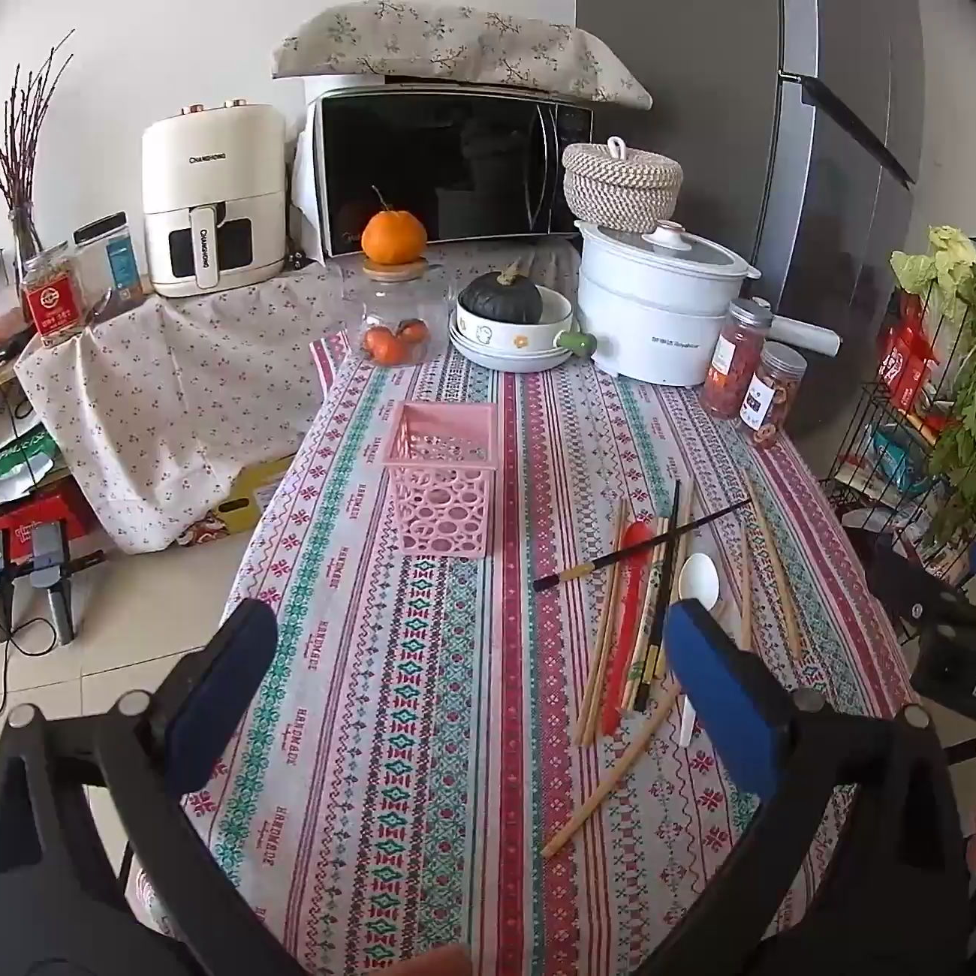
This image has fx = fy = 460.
**To increase the gap between the jar at pixel (741, 340) and the cream air fryer at pixel (215, 177) by moving only the jar at pixel (741, 340), do I sweep it right or left in the image?**
right

**Would the cream air fryer at pixel (215, 177) be on the left or right hand side of a person looking over the camera's shoulder?**
left

**Pushing it toward the image centre, which direction does the jar at pixel (741, 340) go: left or right?**
left

